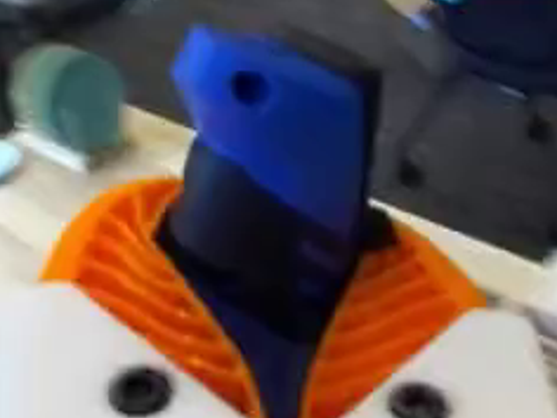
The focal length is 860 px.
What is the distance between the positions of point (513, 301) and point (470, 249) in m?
0.085

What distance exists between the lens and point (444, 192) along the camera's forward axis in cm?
265.8

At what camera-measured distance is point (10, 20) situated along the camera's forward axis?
3.946 metres

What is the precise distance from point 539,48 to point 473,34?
0.647ft

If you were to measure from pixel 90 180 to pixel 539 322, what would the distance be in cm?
53.2

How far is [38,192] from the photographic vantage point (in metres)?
0.959

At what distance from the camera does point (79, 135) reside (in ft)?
3.272

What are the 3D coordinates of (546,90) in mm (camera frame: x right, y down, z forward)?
(684, -303, 2197)

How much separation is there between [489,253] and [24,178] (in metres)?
0.527

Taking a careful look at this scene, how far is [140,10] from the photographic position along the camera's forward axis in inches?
171.65

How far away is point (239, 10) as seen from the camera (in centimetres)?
424.3

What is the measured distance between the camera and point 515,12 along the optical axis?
2.080 meters

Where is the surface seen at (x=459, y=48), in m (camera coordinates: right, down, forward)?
(0.490, -0.437, 2.326)

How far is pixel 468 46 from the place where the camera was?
2.280 m

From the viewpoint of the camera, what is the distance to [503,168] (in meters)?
2.749

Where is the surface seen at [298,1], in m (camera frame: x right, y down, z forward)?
(0.101, -1.044, 4.275)
